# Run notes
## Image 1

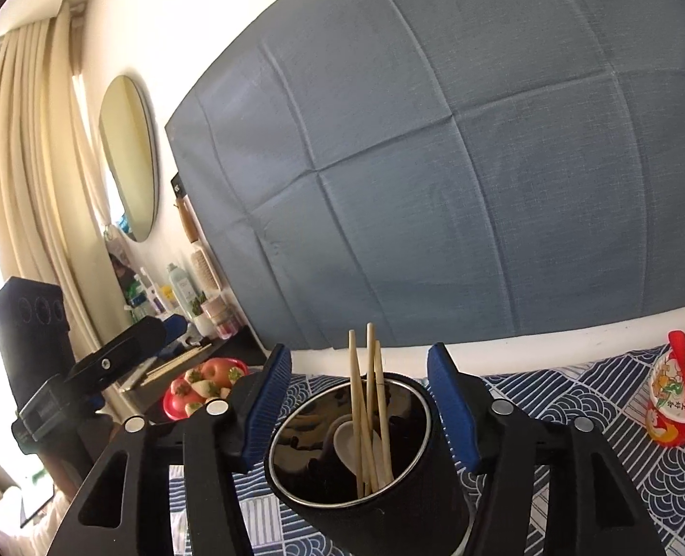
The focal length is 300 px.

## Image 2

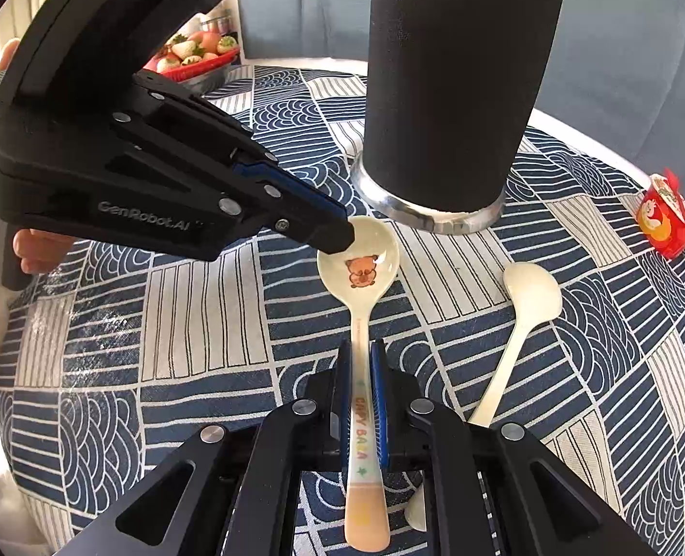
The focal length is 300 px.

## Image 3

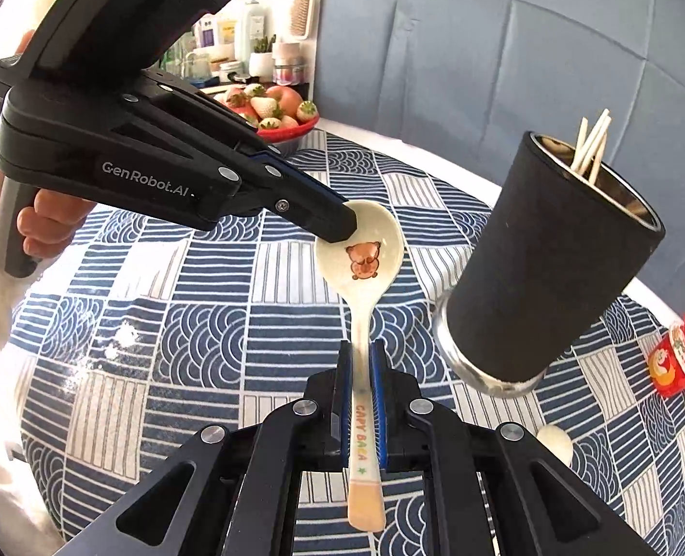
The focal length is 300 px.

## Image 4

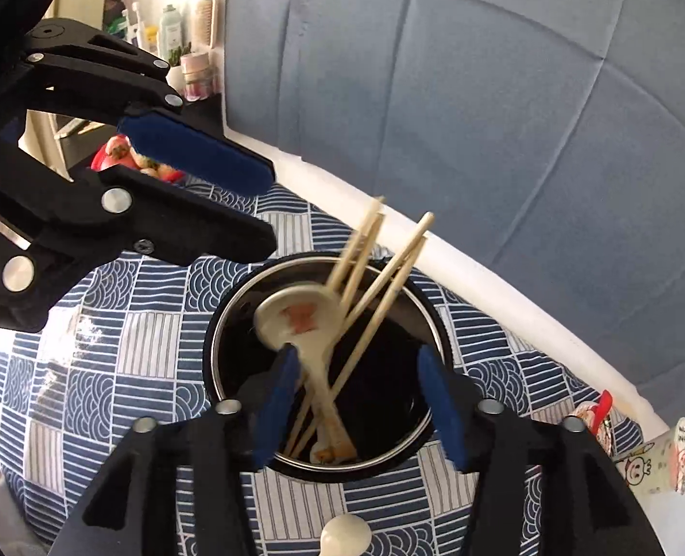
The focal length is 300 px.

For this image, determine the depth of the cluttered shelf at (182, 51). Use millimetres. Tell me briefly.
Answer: Estimated at 421 millimeters.
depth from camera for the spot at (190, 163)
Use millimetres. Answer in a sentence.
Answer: Its depth is about 89 millimeters.
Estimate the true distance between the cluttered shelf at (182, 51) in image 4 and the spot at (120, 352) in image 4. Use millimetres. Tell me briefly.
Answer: roughly 591 millimeters
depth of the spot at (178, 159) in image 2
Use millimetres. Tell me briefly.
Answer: Close to 74 millimeters.
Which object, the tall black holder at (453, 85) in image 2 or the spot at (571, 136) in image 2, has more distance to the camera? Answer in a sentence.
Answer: The spot at (571, 136) in image 2, it's more distant.
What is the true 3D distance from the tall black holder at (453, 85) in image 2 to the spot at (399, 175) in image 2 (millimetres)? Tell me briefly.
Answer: About 65 millimeters apart.
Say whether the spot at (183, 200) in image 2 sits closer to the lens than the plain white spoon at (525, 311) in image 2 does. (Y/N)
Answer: Y
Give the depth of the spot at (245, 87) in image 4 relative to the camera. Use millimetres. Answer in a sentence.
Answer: Its depth is about 440 millimeters.
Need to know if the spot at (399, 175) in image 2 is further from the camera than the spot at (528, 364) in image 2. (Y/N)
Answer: Y
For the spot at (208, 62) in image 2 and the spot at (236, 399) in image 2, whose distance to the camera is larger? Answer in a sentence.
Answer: The spot at (208, 62) in image 2 is farther.
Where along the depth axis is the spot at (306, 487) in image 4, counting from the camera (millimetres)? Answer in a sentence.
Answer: I'd say 201 millimeters.
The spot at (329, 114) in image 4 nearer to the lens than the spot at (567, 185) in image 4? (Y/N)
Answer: N
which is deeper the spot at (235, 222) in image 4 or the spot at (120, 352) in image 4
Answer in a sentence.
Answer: That would be the spot at (120, 352) in image 4.
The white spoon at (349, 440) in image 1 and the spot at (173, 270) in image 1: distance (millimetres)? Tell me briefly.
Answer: Around 735 millimeters, point to point.
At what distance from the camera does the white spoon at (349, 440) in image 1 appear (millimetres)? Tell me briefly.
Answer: Depth: 192 millimeters.
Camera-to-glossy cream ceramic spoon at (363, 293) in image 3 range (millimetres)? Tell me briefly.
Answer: 131 millimeters.
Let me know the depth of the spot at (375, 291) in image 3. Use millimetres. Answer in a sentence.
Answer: I'd say 130 millimeters.
